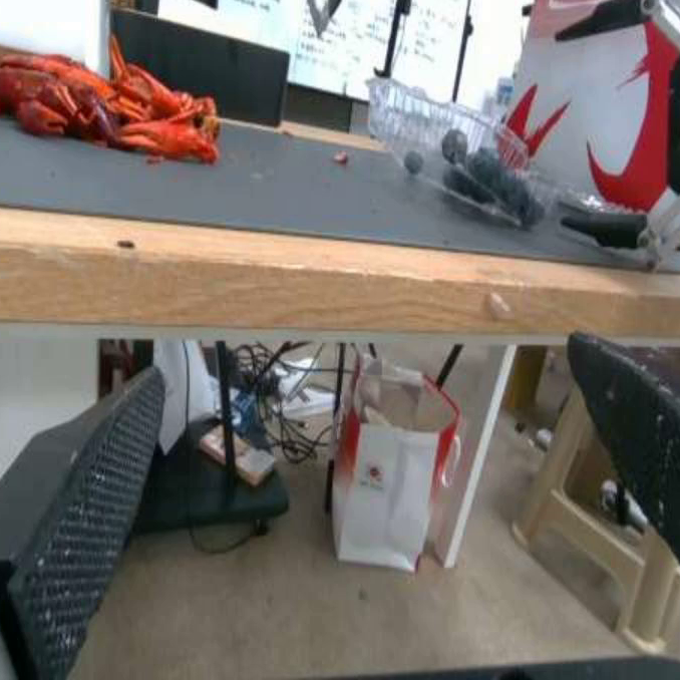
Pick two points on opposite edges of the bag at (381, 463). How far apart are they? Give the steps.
Real size: about 29.4 cm
Opposite edges: (334, 454), (450, 478)
Size in pixels = sqrt((450 - 334)^2 + (478 - 454)^2) = 118 px
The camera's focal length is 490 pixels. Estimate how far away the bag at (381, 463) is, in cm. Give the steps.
Depth = focal length * real size / size in pixels = 490 * 29.4 / 118 = 122.1 cm
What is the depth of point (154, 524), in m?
1.091
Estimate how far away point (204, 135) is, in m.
0.335
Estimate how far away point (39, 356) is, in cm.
82.8
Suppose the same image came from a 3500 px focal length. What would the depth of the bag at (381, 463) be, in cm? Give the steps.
Depth = focal length * real size / size in pixels = 3500 * 29.4 / 118 = 872.0 cm
